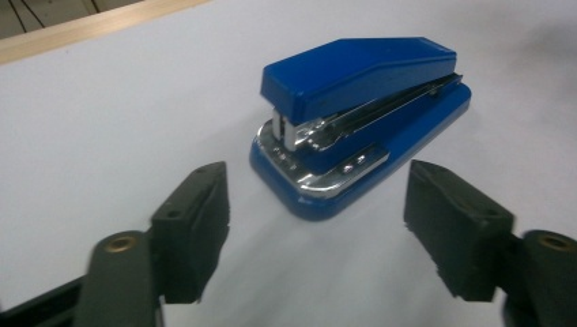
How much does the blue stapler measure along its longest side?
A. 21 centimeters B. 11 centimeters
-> B. 11 centimeters
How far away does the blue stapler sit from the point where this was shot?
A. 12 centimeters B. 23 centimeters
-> A. 12 centimeters
